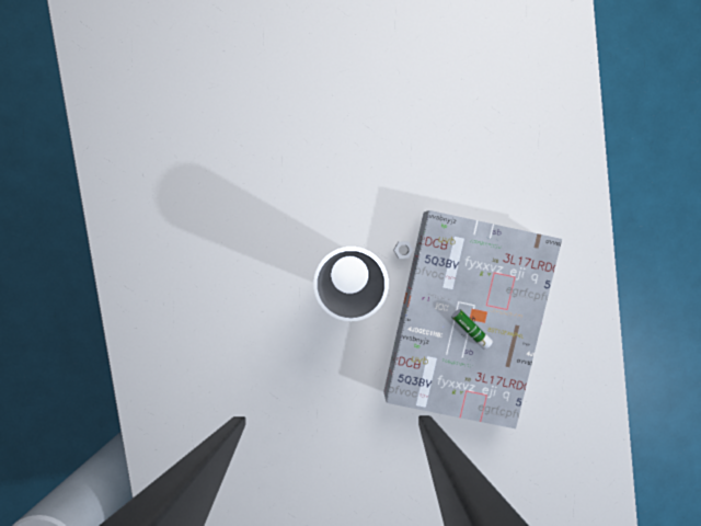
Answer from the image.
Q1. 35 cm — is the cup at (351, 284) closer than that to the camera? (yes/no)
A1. no

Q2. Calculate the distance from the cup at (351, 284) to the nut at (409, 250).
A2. 8 cm

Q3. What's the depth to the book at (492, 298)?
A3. 44 cm

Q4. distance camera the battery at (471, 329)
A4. 43 cm

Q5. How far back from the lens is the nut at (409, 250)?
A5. 46 cm

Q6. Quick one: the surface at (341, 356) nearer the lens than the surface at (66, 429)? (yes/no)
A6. yes

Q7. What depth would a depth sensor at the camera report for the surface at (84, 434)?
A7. 112 cm

